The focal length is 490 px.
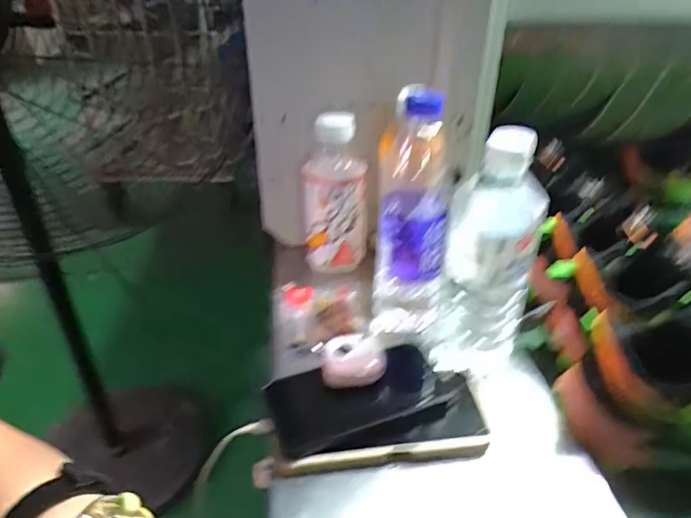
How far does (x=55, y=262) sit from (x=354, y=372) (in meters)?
0.70

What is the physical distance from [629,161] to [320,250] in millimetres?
491

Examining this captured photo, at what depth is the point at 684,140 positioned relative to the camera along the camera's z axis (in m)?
0.67

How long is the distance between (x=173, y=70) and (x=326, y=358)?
5.155 feet

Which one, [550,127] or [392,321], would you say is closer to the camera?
[392,321]

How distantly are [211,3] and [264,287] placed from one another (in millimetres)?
1367

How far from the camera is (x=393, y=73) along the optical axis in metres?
0.67

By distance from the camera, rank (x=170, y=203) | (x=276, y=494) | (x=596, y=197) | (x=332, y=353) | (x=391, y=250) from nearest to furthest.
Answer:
(x=276, y=494), (x=332, y=353), (x=391, y=250), (x=596, y=197), (x=170, y=203)

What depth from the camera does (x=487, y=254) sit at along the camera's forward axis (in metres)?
0.37

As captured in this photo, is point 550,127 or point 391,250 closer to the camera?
point 391,250

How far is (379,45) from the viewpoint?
60.7 cm

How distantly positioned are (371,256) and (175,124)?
147.3 centimetres

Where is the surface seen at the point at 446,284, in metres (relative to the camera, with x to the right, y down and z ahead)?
(0.090, 0.023, 0.437)

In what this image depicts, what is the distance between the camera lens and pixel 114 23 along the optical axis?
151.2cm

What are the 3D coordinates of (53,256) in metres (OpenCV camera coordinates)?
(-0.510, -0.005, 0.854)

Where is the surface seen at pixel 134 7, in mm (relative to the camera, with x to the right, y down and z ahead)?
(-650, -774, 1503)

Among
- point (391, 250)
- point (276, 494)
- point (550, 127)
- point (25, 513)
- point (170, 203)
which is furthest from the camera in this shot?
point (170, 203)

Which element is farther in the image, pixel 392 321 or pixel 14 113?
pixel 14 113

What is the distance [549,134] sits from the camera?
0.67 meters

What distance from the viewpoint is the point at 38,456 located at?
296 mm

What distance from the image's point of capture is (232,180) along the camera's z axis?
6.606ft

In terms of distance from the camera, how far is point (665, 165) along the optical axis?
0.72 metres

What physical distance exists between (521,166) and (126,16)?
155.7cm
